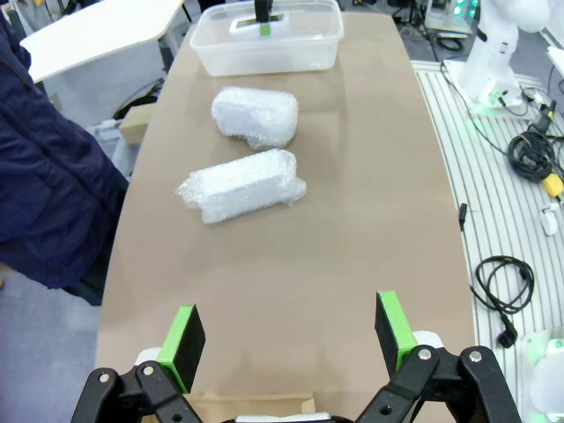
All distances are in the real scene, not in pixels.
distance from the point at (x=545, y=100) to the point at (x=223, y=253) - 1.10 m
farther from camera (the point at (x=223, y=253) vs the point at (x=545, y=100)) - The point at (x=545, y=100)
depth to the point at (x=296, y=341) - 0.43 m
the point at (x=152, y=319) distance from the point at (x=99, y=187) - 0.35 m
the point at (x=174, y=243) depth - 0.51 m
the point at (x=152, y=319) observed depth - 0.45 m
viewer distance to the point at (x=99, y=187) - 0.63 m
